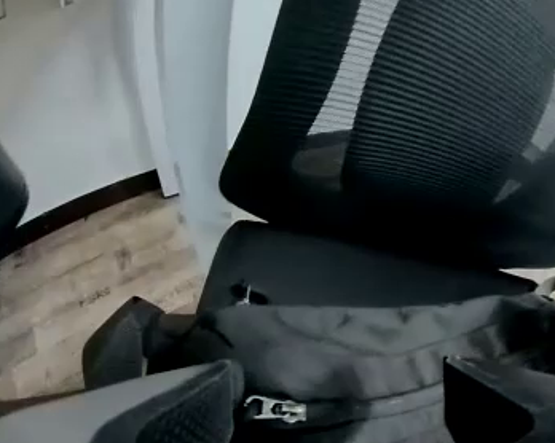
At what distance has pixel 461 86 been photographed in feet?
0.41

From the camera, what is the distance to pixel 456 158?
0.523 ft

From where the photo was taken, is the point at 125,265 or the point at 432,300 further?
the point at 125,265

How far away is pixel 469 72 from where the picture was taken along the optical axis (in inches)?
4.59

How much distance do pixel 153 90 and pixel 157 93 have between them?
0.01 meters

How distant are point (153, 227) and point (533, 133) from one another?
2.862 ft

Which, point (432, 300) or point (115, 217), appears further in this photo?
point (115, 217)

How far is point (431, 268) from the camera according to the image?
0.821ft

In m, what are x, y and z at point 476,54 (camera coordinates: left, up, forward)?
(-0.120, 0.116, 0.108)

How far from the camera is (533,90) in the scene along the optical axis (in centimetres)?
10.5

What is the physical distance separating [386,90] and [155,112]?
72.6cm

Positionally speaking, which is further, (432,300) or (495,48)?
(432,300)

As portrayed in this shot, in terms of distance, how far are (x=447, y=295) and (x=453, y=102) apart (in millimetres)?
216

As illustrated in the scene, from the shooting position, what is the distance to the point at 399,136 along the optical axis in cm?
16.1

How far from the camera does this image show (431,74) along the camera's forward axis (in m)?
0.13

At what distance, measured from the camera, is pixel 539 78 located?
98mm

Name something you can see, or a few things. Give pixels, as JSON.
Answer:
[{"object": "mesh backrest", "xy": [468, 51]}, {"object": "bag", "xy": [354, 384]}]

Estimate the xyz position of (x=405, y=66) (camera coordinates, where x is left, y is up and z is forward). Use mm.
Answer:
(-76, 104, 128)
